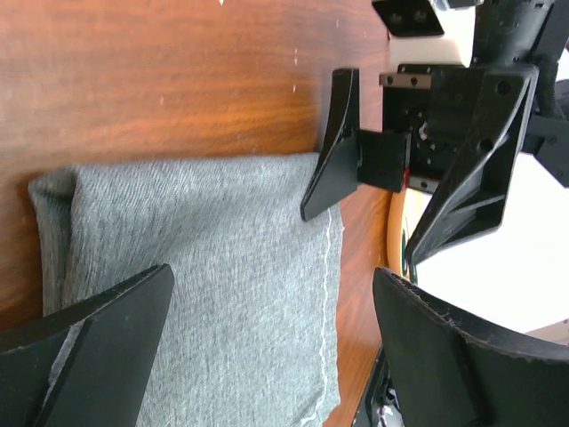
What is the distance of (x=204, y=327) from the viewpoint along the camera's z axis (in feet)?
0.586

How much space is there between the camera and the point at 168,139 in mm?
153

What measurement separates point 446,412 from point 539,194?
2.295 feet

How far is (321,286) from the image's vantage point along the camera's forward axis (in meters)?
0.304

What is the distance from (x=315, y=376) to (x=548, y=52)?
320mm

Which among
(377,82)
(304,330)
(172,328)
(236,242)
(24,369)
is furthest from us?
(377,82)

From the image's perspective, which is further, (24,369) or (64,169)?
(64,169)

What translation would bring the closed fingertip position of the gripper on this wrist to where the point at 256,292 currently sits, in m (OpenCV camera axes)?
(-0.013, 0.023, 0.070)

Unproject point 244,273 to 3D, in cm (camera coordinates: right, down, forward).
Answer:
(-2.7, 3.4, 20.6)

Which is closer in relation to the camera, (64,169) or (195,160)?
(64,169)

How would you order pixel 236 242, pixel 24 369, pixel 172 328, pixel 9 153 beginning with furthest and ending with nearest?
pixel 236 242
pixel 172 328
pixel 9 153
pixel 24 369

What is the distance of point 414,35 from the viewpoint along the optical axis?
0.237 m

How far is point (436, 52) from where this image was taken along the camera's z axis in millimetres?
235

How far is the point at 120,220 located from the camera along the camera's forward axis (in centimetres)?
12.7

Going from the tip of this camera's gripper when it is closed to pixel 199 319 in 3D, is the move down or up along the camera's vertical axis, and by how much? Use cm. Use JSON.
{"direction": "down", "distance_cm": 2.8}

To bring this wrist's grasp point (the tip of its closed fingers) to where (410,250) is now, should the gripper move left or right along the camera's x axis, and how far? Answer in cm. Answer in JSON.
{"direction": "right", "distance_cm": 7.9}

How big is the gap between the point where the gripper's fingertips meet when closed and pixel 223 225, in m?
0.051

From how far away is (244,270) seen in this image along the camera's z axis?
0.205 meters

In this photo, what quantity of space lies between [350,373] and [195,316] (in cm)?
33.0

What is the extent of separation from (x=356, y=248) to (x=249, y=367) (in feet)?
0.742

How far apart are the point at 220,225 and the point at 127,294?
0.263 feet

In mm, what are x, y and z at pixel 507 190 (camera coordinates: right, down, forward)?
(137, -16, 218)

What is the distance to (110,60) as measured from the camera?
12.6cm

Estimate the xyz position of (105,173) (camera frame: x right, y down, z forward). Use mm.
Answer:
(-66, -15, 122)

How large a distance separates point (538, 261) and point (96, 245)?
794mm

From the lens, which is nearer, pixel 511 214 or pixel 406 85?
pixel 406 85

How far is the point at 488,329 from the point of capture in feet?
0.267
